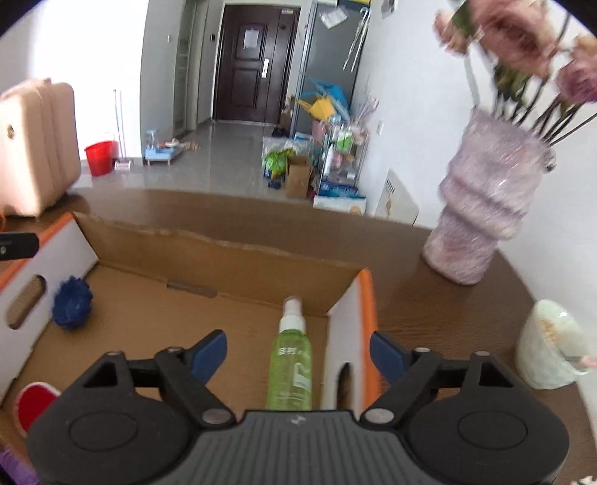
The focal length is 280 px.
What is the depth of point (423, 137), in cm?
94.0
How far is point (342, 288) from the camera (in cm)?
25.1
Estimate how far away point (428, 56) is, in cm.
84.6
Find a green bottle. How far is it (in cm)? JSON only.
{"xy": [289, 388], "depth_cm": 18.5}
